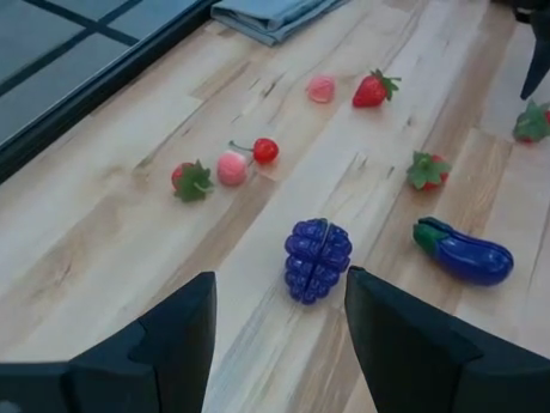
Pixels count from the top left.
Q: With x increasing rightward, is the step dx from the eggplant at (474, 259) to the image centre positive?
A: No.
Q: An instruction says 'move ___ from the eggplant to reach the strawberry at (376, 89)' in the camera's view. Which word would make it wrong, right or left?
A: Right.
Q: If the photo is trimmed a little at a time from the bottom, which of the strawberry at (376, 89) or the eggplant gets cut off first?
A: The eggplant.
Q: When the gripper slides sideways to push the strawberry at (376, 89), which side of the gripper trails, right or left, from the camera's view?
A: Left.
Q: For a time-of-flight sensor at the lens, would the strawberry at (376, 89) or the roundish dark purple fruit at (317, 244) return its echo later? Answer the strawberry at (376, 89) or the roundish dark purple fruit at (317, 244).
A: The strawberry.
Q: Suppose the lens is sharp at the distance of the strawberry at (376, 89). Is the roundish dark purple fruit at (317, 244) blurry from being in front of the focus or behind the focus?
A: In front of the focus.
